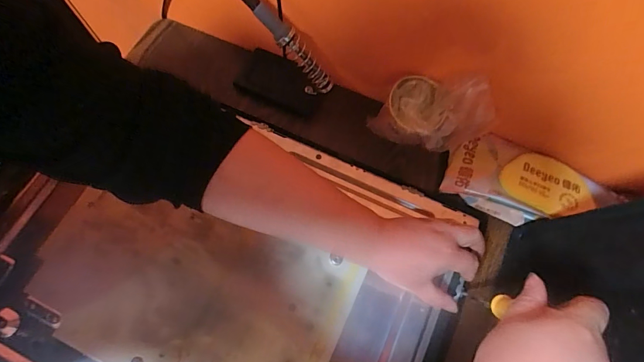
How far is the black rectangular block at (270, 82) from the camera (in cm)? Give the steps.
Endpoints: (241, 70), (317, 105)
Physical size ≈ 12.1 cm
Size in pixels = √((317 − 241)² + (105 − 70)²) = 84 px
Focal length ≈ 370 px
Distance from the camera = focal length × physical size ÷ size in pixels = 370 × 12.1 ÷ 84 = 53.3 cm
